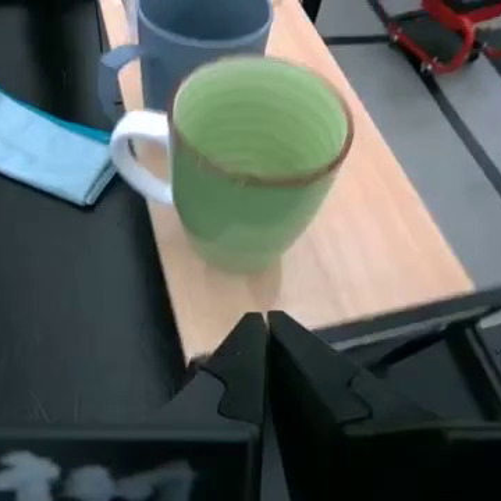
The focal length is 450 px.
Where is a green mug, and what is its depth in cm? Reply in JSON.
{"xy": [252, 131], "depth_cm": 24.8}
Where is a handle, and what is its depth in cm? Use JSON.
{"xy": [123, 54], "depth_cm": 26.5}
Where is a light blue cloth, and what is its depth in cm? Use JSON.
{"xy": [48, 152], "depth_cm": 49.6}
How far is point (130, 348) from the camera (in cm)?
40.2
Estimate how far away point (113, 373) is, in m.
0.39
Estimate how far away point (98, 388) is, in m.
0.38
